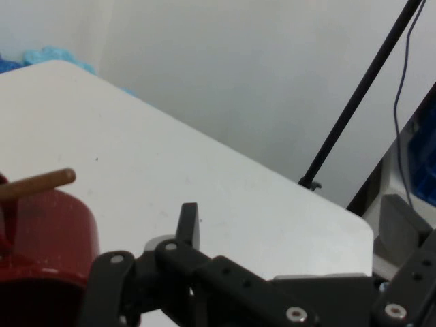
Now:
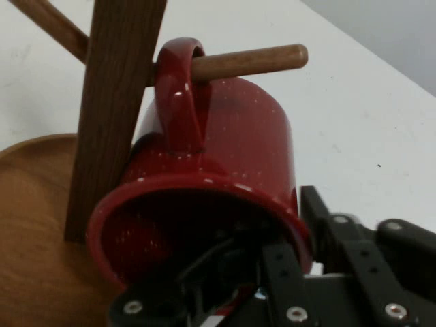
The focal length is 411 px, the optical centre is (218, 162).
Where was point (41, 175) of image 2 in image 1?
out of view
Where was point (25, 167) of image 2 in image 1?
out of view
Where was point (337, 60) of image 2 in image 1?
[161, 137]
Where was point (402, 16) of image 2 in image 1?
[222, 87]
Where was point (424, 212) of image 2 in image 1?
[237, 252]
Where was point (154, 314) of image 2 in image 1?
on the gripper
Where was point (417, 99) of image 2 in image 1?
[228, 160]
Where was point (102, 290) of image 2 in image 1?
out of view
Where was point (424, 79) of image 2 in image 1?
[250, 134]
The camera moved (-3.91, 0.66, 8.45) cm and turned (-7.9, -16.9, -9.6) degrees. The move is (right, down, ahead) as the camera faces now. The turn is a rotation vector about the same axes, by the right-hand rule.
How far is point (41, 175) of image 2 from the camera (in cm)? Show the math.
In image 1: out of view, so can't triangulate
Depth ≈ 26.6 cm
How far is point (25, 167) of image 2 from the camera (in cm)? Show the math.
In image 1: out of view, so can't triangulate
Depth ≈ 26.5 cm
